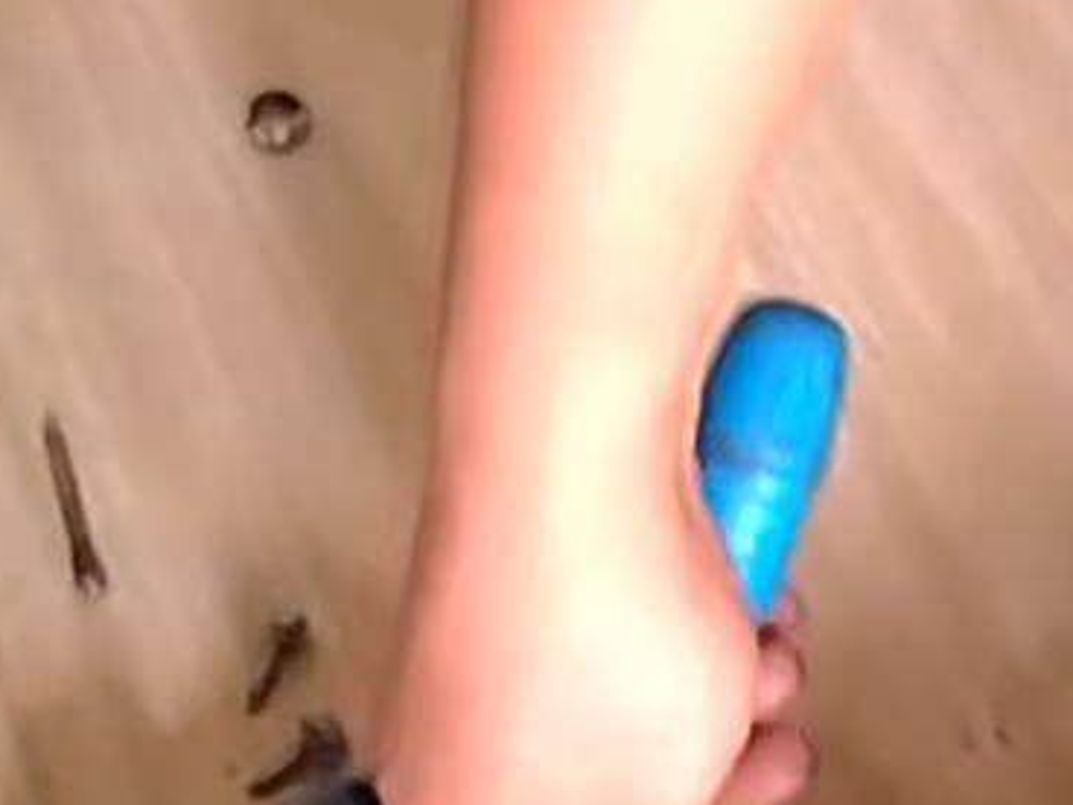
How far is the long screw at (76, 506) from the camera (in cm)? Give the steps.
Edges: (54, 417), (94, 599)
Actual size ~ 5.2 cm
Apparent size = sqrt((94 - 54)**2 + (599 - 417)**2) = 186 px
Focal length ~ 2010 px
Distance from the camera = focal length * actual size / apparent size = 2010 * 5.2 / 186 = 56.2 cm
